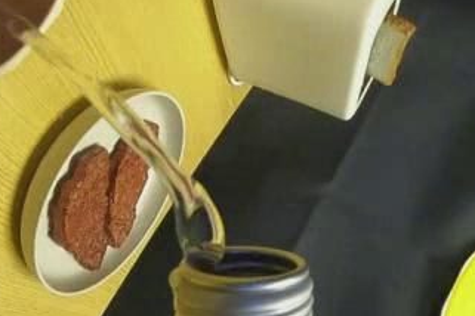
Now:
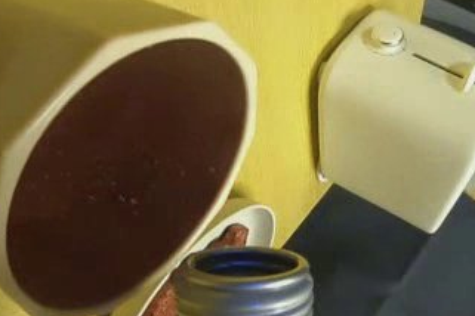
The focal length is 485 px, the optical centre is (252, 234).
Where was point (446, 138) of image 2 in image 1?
[339, 17]
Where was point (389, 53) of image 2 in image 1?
out of view
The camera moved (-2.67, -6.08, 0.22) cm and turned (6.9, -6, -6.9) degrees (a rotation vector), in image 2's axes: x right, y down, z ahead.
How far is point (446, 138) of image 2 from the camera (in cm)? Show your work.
Same point in image 1: (339, 17)
Lens distortion: too large to triangulate
Depth: about 36.1 cm
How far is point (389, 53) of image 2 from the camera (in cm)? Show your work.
Same point in image 1: out of view, so can't triangulate
Depth: about 36.9 cm
